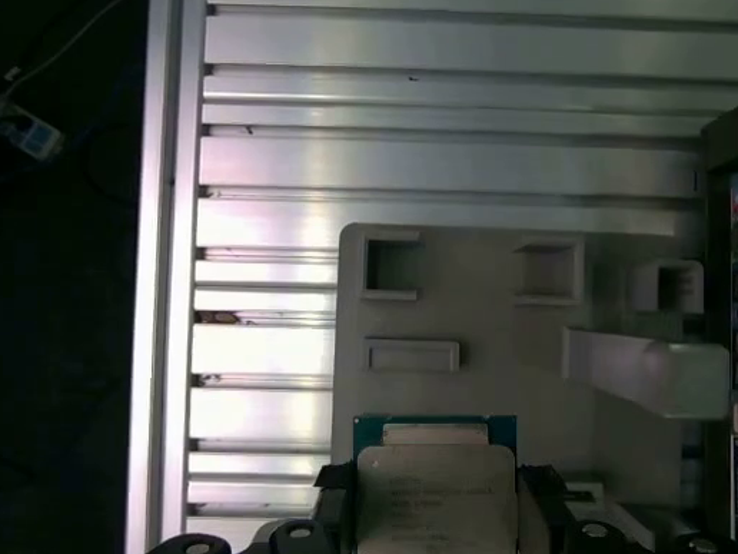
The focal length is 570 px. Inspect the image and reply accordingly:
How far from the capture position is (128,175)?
3.921 ft

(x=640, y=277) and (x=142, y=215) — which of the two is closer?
(x=640, y=277)

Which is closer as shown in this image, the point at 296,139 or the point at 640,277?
the point at 640,277

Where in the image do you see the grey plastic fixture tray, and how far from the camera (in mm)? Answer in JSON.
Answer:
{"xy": [489, 298], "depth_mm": 348}

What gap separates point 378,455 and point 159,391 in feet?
0.835

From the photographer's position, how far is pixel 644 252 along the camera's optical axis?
0.347m

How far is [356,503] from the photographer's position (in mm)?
147

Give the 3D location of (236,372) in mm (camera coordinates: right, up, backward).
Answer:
(-82, -60, -361)

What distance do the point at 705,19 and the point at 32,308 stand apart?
4.126 ft

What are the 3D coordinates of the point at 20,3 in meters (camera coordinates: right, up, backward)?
(-0.741, 0.583, -1.233)

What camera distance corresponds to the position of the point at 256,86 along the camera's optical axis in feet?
1.205

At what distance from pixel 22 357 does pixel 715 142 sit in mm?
1282

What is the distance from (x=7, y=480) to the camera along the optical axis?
1192mm

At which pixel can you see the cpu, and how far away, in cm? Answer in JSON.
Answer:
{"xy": [435, 537], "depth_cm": 14.5}

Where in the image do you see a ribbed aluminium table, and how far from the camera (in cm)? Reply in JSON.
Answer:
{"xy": [446, 49], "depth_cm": 36.3}

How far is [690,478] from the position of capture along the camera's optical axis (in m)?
0.343

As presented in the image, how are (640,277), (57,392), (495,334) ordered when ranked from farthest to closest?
1. (57,392)
2. (495,334)
3. (640,277)

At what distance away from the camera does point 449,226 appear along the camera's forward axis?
353mm

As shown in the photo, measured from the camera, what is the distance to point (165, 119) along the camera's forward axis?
36.7cm

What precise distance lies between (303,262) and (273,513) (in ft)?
0.518
